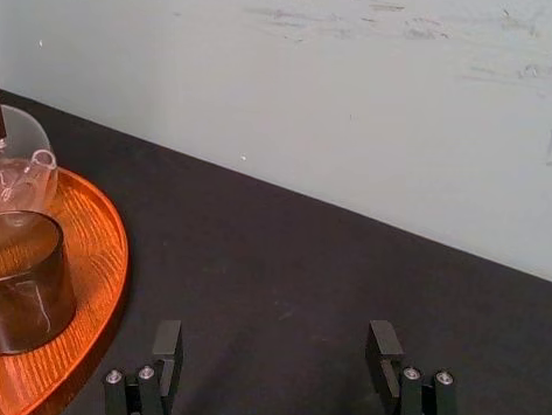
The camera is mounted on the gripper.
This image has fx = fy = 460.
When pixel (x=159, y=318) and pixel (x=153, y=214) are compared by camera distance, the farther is pixel (x=153, y=214).
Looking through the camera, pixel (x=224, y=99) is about 17.8 inches away.
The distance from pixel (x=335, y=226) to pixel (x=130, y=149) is 9.5 inches.
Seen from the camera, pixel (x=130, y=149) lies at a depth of 19.5 inches.
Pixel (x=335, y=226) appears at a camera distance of 16.2 inches.
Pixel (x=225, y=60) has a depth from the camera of 17.0 inches.
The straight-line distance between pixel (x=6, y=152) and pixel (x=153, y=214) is 5.0 inches.
